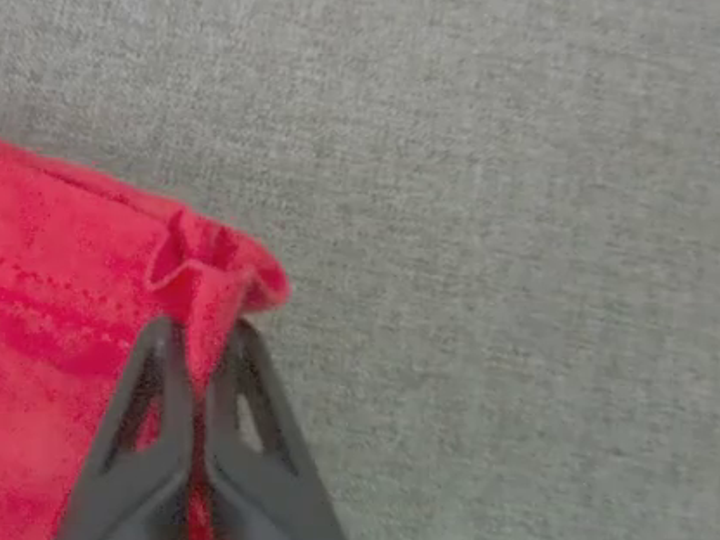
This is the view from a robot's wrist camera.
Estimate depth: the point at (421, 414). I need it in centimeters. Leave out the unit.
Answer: 15.6
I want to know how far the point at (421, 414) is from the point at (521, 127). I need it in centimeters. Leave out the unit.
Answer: 5.8
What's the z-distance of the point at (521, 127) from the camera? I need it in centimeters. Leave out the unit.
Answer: 17.1
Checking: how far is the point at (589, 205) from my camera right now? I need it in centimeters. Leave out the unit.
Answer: 17.0
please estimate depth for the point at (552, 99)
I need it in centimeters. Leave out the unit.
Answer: 17.3
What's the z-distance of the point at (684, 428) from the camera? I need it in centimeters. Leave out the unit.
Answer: 16.6
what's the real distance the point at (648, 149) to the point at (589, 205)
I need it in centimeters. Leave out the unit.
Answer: 1.7
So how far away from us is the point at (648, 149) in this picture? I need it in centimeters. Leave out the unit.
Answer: 17.5
